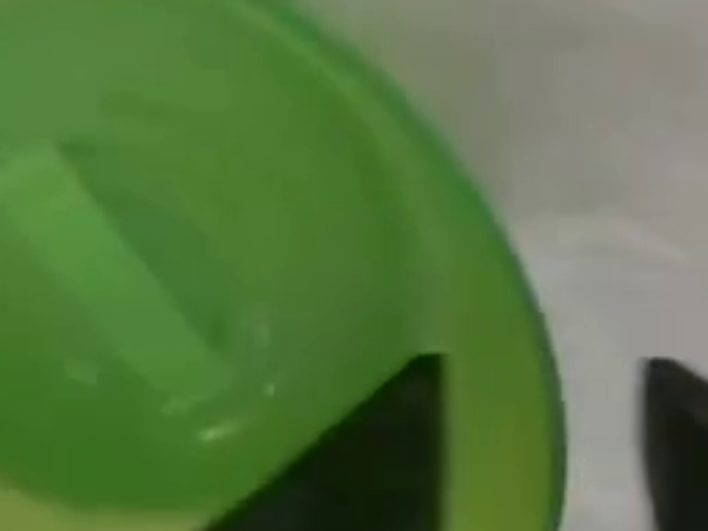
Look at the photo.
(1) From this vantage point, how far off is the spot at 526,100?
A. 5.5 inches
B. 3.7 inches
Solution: A
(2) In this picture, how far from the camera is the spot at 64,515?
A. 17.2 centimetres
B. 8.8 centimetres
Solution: A
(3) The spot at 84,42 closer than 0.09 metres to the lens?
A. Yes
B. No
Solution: B
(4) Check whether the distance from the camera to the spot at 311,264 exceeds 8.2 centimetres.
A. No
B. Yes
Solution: B
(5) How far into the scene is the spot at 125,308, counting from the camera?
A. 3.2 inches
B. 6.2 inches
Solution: B
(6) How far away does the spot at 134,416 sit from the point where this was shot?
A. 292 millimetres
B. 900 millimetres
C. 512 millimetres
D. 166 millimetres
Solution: D
